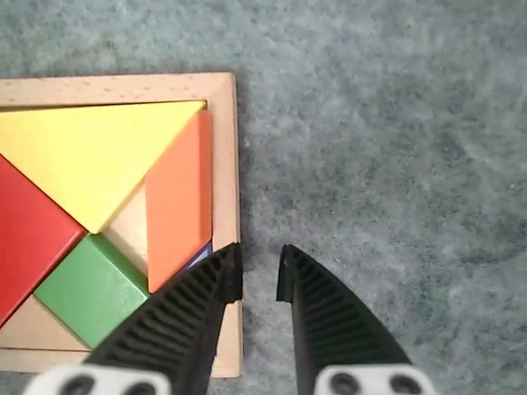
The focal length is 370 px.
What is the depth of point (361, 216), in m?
0.15
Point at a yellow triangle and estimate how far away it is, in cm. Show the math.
Position in the image: (86, 155)
Edge pixels: (101, 106), (107, 222)
Size in pixels = sqrt((107 - 101)^2 + (222 - 106)^2) = 116 px
True size ≈ 4.6 cm
Distance = focal length * true size / size in pixels = 370 * 4.6 / 116 = 14.7 cm
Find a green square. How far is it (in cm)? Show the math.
Position in the image: (95, 288)
Edge pixels: (63, 322), (125, 257)
Size in pixels = sqrt((125 - 63)^2 + (322 - 257)^2) = 90 px
True size ≈ 3.7 cm
Distance = focal length * true size / size in pixels = 370 * 3.7 / 90 = 15.2 cm
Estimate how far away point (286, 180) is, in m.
0.15
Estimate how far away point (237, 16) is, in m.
0.14
